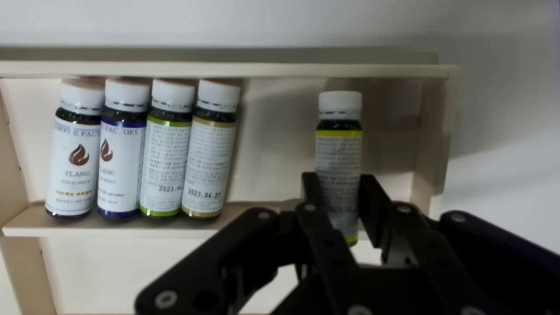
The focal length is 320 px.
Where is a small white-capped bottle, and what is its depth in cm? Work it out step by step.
Pixel: (339, 151)
Edges: (314, 167), (361, 169)
Size in pixels = sqrt((361 - 314)^2 + (169 - 167)^2) = 47 px
Actual size: about 2.3 cm
Distance from the camera = focal length * actual size / size in pixels = 320 * 2.3 / 47 = 15.7 cm
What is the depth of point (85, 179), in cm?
17.9
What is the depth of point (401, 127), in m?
0.187
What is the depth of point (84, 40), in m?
0.177
